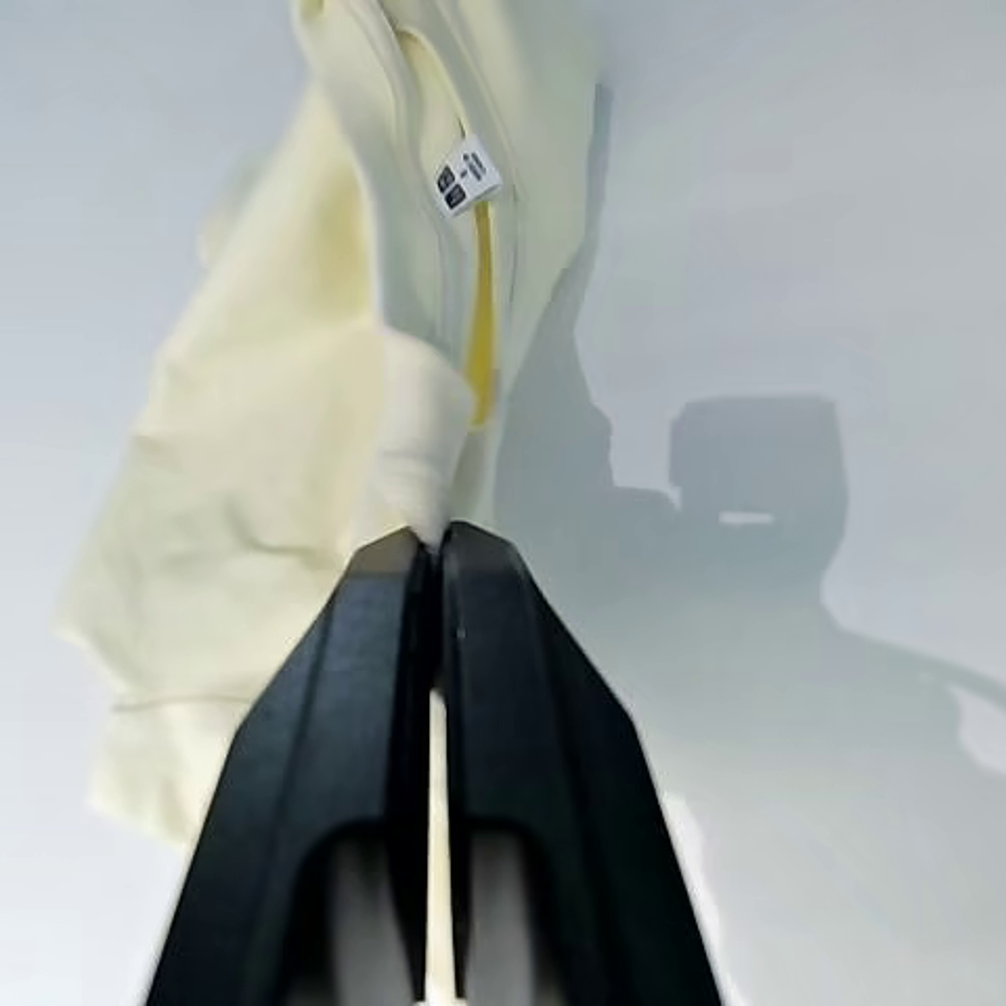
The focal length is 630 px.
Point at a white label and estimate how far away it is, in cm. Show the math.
Position in the image: (470, 175)
Edges: (447, 155), (475, 202)
Size in pixels = sqrt((475 - 447)^2 + (202 - 155)^2) = 55 px
Physical size ≈ 1.4 cm
Depth = focal length * physical size / size in pixels = 630 * 1.4 / 55 = 16.0 cm
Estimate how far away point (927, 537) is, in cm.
18.1
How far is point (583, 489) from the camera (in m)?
0.215
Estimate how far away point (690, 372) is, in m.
0.219
